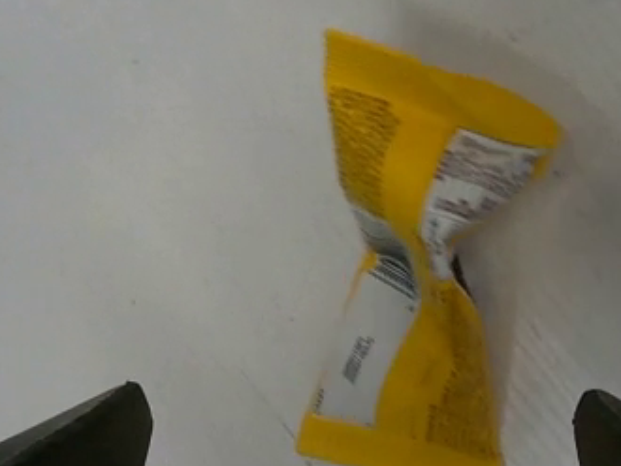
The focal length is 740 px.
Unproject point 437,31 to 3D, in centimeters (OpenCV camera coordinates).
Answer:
(3.7, -5.8, 21.9)

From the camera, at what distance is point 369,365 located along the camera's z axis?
8.57 inches

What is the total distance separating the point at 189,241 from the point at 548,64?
135 mm

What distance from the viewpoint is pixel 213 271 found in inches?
10.43

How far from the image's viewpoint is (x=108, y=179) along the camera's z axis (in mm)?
283

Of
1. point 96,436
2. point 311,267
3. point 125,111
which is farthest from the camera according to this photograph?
point 125,111

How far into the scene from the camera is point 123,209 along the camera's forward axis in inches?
11.04

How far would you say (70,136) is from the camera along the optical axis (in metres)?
0.288

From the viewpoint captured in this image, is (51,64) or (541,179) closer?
(541,179)

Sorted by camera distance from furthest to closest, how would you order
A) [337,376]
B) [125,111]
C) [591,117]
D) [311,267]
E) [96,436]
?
1. [125,111]
2. [311,267]
3. [337,376]
4. [591,117]
5. [96,436]

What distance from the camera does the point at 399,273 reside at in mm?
213

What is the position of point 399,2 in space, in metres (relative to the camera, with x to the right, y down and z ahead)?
(0.027, -0.067, 0.224)

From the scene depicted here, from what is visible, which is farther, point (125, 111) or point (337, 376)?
point (125, 111)

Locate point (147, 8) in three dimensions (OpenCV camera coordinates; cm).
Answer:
(-5.4, -7.5, 26.6)

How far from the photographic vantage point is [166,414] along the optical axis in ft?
0.924

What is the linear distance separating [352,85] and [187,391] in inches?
5.44

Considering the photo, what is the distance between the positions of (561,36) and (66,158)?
0.603ft

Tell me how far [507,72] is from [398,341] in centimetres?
8.2

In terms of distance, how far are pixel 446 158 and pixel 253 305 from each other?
0.104 metres

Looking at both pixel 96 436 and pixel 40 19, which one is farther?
pixel 40 19

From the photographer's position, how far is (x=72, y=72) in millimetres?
285

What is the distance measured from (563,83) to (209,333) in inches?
5.77

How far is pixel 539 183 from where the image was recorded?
0.684ft
